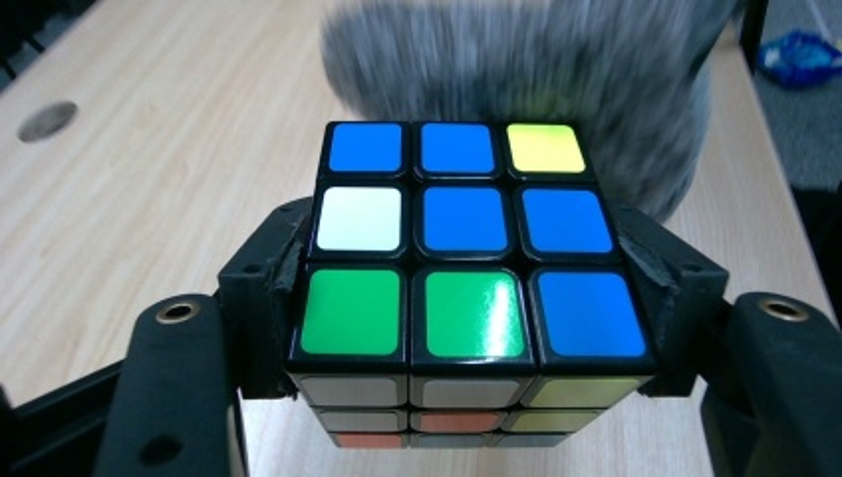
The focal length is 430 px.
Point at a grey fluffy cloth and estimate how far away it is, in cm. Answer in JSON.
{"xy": [592, 64], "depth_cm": 9.4}
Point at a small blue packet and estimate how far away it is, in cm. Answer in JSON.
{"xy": [799, 60], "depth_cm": 116.5}
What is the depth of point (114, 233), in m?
0.270
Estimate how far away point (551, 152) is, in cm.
9.2
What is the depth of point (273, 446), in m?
0.182
